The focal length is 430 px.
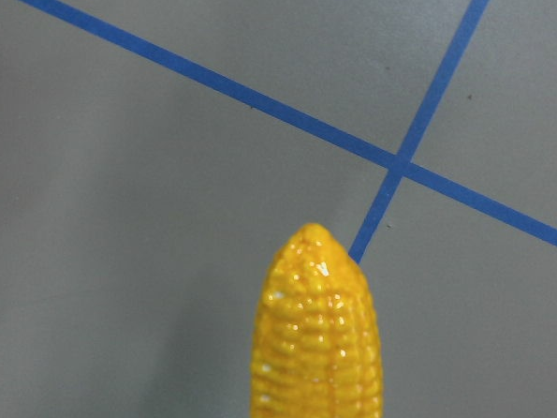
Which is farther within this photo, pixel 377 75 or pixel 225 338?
pixel 225 338

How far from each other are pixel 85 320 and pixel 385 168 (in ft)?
0.757

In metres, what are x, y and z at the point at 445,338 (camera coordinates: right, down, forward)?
(0.113, 0.088, 0.294)

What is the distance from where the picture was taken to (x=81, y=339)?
0.996 ft

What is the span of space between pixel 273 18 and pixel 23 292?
0.827 feet

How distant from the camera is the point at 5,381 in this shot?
30.9 cm

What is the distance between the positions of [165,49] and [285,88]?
82mm

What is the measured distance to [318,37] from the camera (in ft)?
0.894

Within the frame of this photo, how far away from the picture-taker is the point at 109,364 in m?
0.305

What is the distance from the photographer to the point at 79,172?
0.288 meters

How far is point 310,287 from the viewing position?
14.5 centimetres

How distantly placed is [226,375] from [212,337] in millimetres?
29

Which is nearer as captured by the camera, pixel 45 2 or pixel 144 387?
pixel 45 2

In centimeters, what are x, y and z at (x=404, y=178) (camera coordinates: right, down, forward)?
(8.2, -2.0, 28.2)

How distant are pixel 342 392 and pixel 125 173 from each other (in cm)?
21.0

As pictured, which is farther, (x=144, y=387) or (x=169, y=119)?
(x=144, y=387)

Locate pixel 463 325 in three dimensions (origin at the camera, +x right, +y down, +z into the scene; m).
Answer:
(0.125, 0.079, 0.293)

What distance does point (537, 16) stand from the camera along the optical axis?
0.267 meters

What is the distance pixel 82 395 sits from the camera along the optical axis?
309mm

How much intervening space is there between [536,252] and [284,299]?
0.218 meters

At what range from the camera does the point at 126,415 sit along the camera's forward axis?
1.017ft
